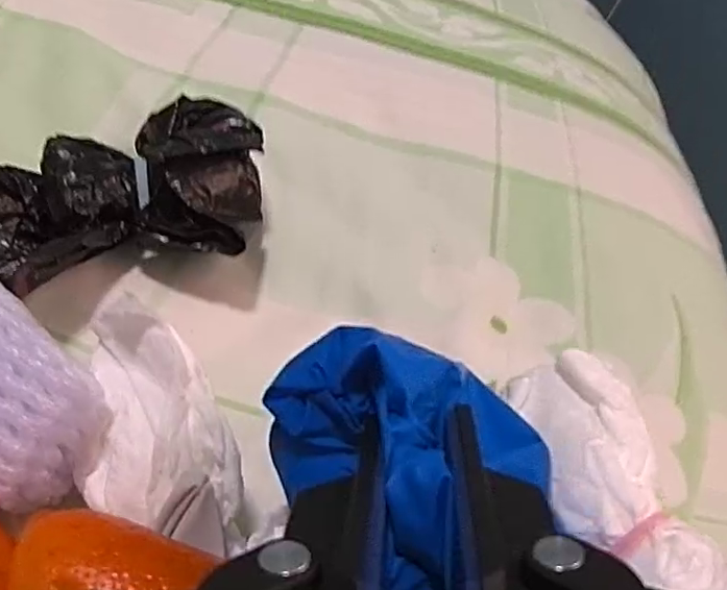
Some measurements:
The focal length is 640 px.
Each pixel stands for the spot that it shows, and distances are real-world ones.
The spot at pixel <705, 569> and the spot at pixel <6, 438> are 7.3 inches apart.
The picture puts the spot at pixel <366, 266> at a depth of 10.3 inches.
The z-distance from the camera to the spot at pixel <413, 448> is 4.5 inches.
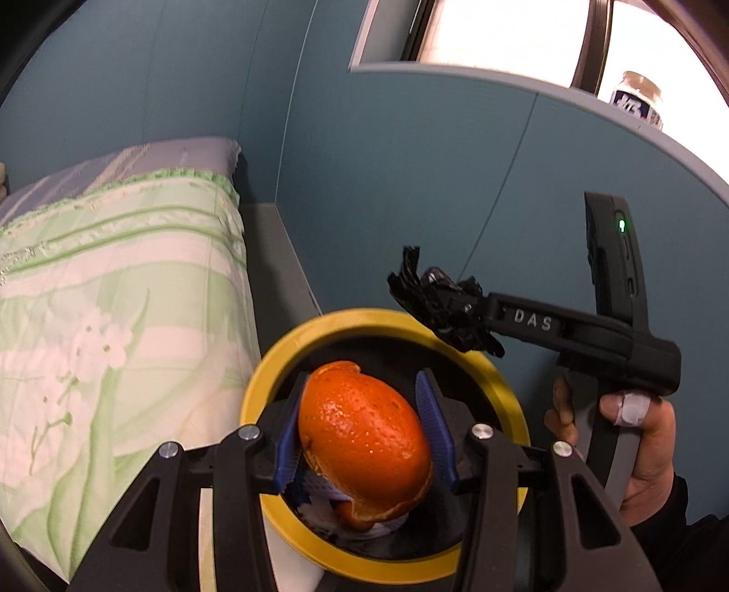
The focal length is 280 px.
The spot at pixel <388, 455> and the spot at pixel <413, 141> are 21.8 inches apart.
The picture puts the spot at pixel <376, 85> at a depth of 21.2 inches.
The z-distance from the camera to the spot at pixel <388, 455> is 3.1 inches.
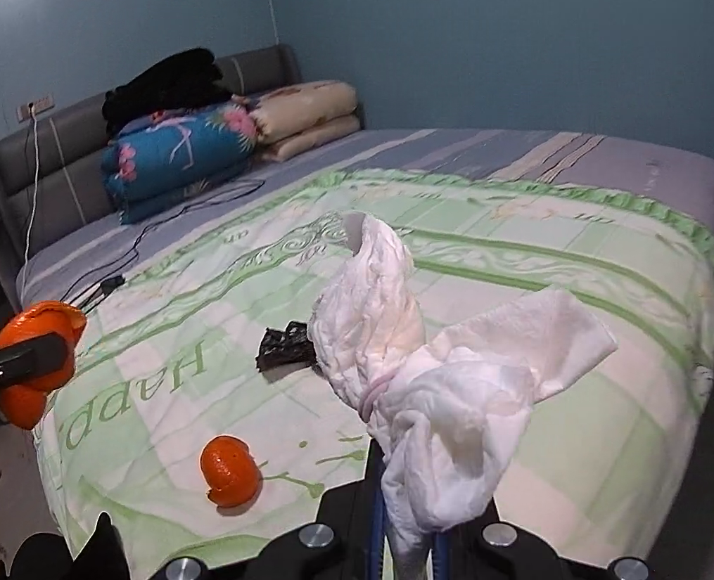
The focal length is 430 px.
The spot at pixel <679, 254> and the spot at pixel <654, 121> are 43.0 inches apart.
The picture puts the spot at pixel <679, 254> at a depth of 18.8 inches.
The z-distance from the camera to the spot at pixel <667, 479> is 10.8 inches.
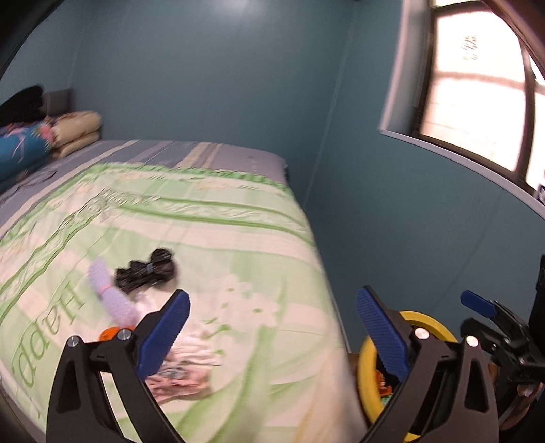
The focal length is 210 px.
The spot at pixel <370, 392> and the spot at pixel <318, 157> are 66.4 inches apart.
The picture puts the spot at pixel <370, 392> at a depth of 7.5 inches.
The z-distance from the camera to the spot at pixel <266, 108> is 55.9 inches.
